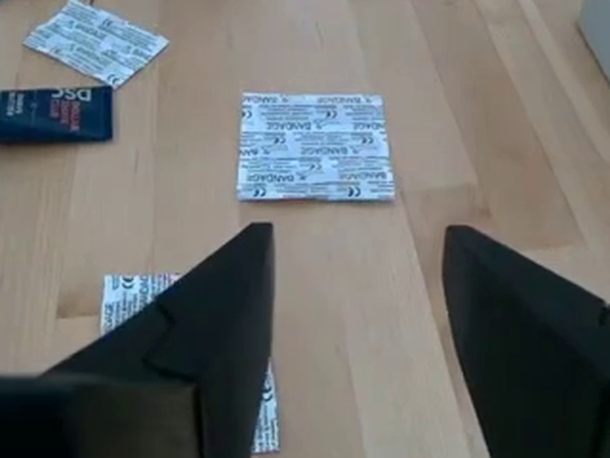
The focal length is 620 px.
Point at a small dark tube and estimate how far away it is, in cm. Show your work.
Pixel: (33, 113)
Endpoints: (18, 90), (19, 142)
Apparent span = √((19 − 18)² + (142 − 90)²) = 52 px
Actual span ≈ 3.2 cm
Depth = focal length × actual span ÷ apparent span = 620 × 3.2 ÷ 52 = 38.2 cm
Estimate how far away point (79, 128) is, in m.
0.374
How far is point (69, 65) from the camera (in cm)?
41.8
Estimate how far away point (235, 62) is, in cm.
42.3
